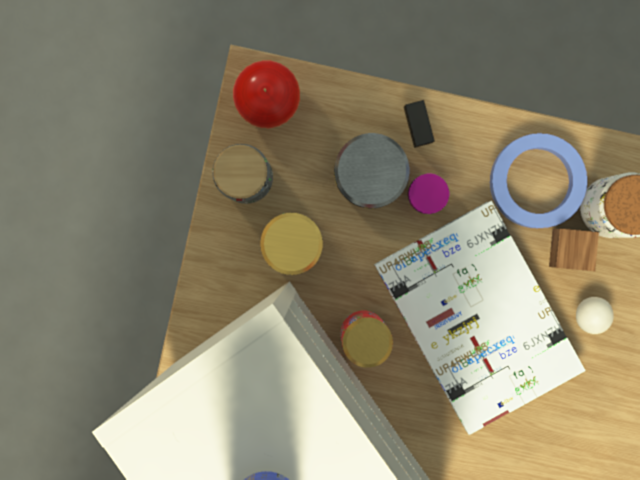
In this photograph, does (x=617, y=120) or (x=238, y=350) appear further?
(x=617, y=120)

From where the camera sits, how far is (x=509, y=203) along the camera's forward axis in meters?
1.391

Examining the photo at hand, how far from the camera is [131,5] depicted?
2360 mm

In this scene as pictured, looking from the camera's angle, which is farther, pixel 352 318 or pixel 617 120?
pixel 617 120

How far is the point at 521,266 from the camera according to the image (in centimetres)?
137.9

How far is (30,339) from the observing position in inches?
92.88

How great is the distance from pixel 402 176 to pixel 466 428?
0.294 metres

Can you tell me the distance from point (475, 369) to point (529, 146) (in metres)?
0.261

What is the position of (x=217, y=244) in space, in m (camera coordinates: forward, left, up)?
(1.415, 0.119, -0.005)

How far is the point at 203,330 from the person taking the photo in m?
1.415

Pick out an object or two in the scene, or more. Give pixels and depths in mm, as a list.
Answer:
- block (419, 123): 1385 mm
- cylinder (428, 194): 1391 mm

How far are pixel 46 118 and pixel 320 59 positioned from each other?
1.777 ft

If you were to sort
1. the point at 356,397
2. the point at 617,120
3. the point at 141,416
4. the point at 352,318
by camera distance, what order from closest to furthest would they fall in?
the point at 141,416
the point at 356,397
the point at 352,318
the point at 617,120

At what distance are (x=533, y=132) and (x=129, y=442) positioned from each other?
693mm

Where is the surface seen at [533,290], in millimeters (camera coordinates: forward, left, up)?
(1379, -241, -57)

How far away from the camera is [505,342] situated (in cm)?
137.9

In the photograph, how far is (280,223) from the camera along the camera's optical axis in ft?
4.243

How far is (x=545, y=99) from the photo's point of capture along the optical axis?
2359 millimetres
